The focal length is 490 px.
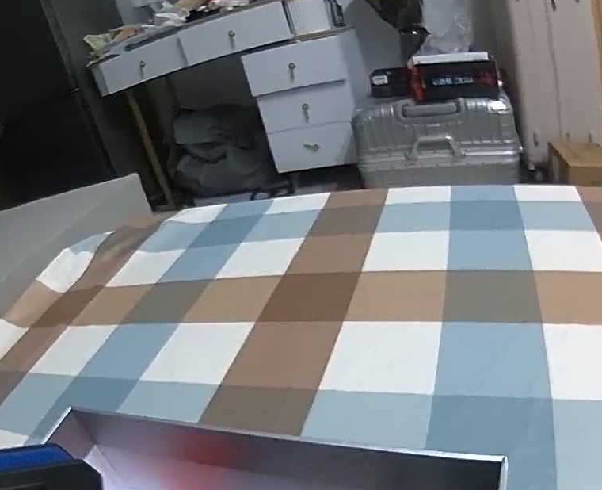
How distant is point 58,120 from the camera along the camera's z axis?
6.121ft

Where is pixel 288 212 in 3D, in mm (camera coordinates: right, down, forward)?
(-12, -34, 506)

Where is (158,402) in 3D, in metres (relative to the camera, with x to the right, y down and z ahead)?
(-0.088, 0.095, 0.280)

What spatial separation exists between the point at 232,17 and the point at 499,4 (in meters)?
0.868

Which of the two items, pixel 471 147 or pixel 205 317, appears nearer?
pixel 205 317

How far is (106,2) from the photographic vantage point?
6.439ft

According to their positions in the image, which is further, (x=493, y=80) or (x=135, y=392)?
(x=493, y=80)

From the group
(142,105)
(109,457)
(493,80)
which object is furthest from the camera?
(142,105)

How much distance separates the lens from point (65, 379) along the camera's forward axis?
0.328m

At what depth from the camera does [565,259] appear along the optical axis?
12.75 inches

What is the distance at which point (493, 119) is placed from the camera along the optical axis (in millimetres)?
1253

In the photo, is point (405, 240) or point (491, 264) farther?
point (405, 240)

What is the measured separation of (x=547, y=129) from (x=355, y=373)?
1424mm

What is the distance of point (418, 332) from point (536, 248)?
5.28 inches

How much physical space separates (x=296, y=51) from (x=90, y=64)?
2.737ft

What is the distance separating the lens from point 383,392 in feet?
0.810

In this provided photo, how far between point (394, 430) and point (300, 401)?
2.25 inches

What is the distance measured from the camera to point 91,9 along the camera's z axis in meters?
1.857

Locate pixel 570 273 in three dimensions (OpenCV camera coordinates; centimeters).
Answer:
(18.9, 1.0, 30.8)

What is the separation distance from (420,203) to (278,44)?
1.295 meters

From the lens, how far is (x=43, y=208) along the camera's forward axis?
0.669m

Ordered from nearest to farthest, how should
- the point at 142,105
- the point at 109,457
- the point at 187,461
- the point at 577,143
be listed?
the point at 187,461, the point at 109,457, the point at 577,143, the point at 142,105

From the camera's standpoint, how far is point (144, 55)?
1.674m
